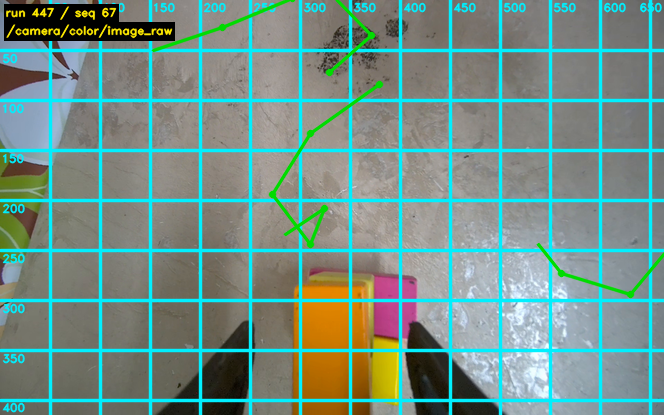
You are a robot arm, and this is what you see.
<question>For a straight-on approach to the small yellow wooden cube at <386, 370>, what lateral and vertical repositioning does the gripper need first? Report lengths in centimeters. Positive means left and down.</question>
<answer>-3.0, 4.0</answer>
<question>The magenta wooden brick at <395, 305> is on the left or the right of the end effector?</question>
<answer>right</answer>
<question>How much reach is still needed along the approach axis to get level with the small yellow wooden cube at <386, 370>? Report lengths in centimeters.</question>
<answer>1.1</answer>
